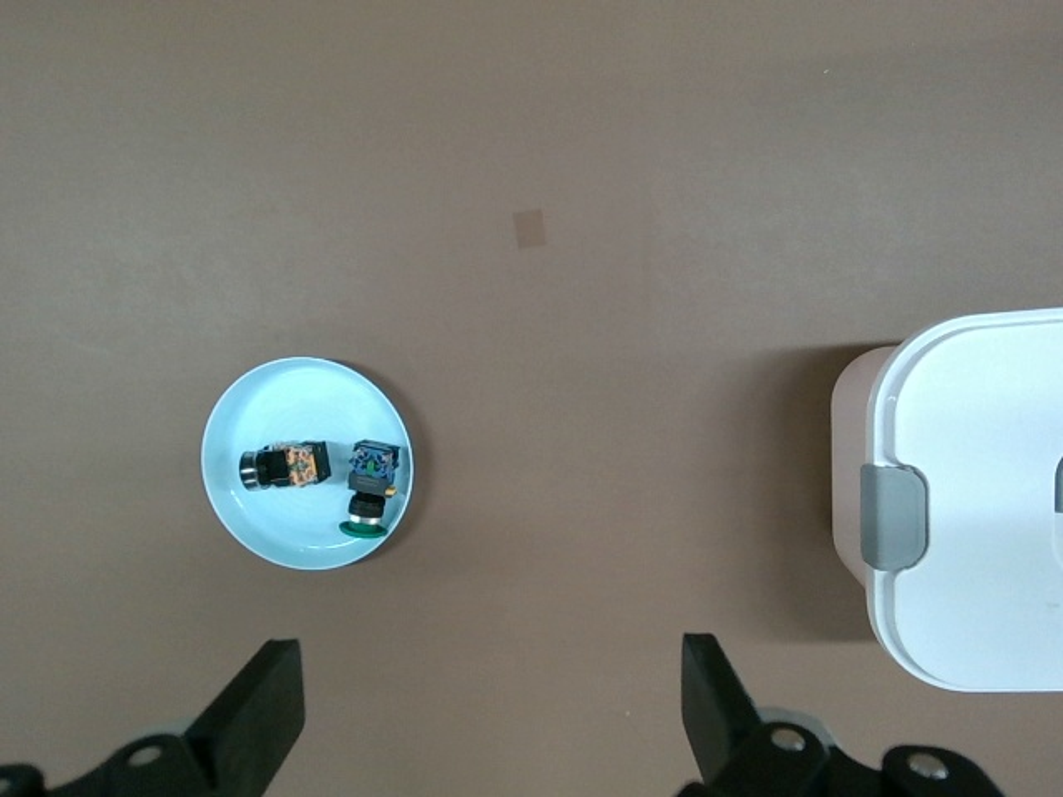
To photograph it on a seamless paper sweep, which of the light blue plate at x=296, y=399 or the grey clip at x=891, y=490 would need the shorter sheet?
A. the light blue plate
B. the grey clip
Answer: B. the grey clip
Would a computed width ratio of the light blue plate at x=296, y=399 over the grey clip below one be a mistake?
A. no
B. yes
Answer: B. yes
To put the grey clip dead centre, is aiming the camera a bit more to the right the correct fix?
A. yes
B. no
Answer: A. yes
If this photo were flipped top to bottom, which half would the grey clip appear in, left or right?
A. right
B. left
Answer: A. right
